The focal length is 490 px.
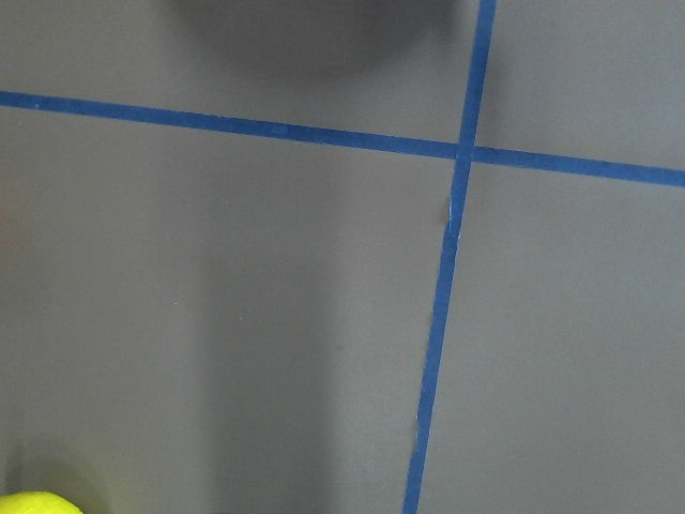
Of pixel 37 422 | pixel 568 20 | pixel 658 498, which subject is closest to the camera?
pixel 568 20

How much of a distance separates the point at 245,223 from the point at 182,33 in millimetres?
130

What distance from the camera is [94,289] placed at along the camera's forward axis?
0.344 metres

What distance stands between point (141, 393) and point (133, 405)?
0.036 feet

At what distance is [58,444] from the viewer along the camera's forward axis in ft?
1.174

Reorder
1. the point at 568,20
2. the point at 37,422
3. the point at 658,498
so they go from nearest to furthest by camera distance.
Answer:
1. the point at 568,20
2. the point at 658,498
3. the point at 37,422

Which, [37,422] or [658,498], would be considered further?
[37,422]

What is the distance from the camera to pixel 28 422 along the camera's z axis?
14.10 inches

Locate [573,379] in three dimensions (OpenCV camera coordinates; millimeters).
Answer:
(151, 82, 326)

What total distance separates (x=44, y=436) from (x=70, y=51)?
27.1 cm

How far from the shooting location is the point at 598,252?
0.316 m

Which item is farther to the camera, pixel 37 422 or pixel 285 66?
pixel 37 422

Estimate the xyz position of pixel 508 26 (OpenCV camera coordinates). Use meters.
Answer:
(0.103, -0.142, 0.307)

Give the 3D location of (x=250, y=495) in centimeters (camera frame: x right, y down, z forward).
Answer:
(-6.6, 17.0, 35.1)

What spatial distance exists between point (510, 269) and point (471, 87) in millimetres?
119

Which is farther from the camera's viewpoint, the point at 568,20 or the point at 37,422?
the point at 37,422

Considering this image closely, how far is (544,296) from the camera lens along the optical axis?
322mm

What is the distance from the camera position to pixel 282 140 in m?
0.325

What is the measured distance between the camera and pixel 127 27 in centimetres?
32.5

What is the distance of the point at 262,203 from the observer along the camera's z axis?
33.0cm

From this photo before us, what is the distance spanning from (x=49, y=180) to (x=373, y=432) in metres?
0.281

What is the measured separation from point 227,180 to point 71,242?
0.119 meters

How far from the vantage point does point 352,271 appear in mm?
330
